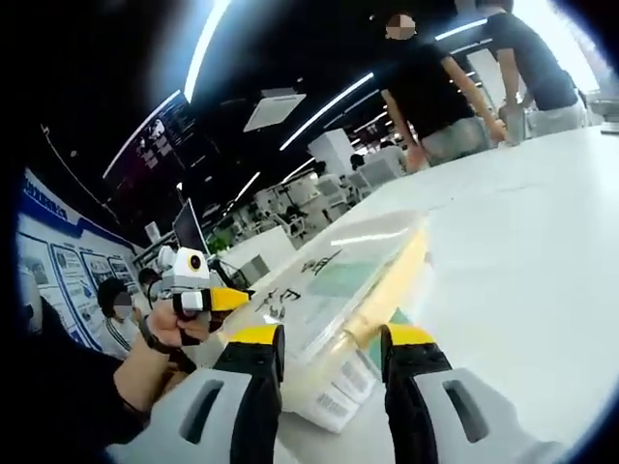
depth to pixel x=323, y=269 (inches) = 7.5
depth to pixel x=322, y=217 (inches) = 175.7
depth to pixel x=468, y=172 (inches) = 21.4
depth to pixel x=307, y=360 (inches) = 3.9
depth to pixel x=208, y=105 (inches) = 81.9
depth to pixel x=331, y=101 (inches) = 144.8
